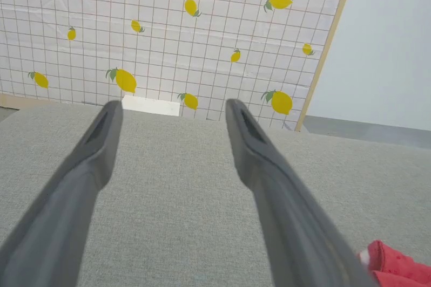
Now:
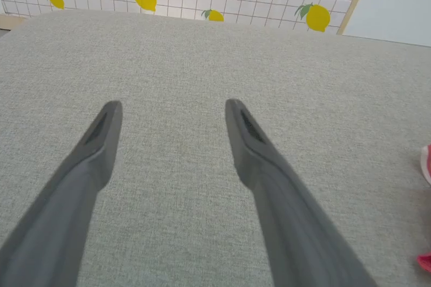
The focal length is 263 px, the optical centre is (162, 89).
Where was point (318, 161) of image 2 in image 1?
[267, 273]
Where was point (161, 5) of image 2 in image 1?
[140, 87]
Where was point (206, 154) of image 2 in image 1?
[170, 268]
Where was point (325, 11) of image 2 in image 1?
[287, 97]
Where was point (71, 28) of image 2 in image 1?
[55, 128]
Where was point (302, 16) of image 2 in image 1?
[267, 100]
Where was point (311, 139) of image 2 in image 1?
[262, 249]
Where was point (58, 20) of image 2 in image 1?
[43, 118]
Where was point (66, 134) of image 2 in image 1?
hidden
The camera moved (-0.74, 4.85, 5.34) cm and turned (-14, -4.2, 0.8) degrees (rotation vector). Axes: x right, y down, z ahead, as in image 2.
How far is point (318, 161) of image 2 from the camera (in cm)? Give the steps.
In image 1: (267, 273)
Lens distortion: too large to triangulate
Depth ≈ 20.5 cm
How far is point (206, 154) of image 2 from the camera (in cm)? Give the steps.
In image 1: (170, 268)
Lens distortion: too large to triangulate
Depth ≈ 20.9 cm
